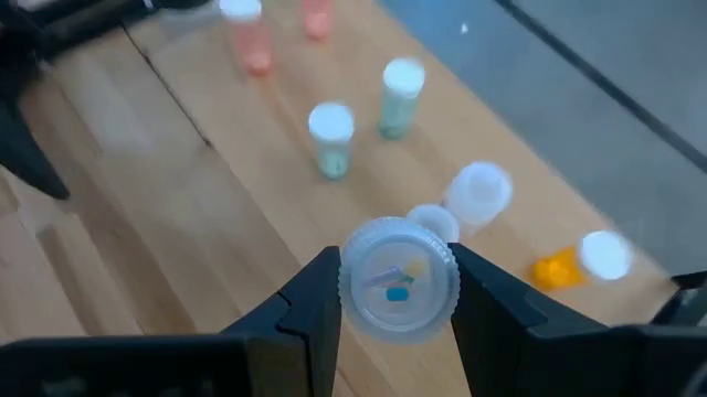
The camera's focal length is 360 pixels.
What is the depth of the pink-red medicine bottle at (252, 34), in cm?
26.7
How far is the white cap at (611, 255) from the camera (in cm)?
19.0
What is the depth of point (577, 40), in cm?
166.8
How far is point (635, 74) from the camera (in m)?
1.60
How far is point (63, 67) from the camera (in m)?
0.46
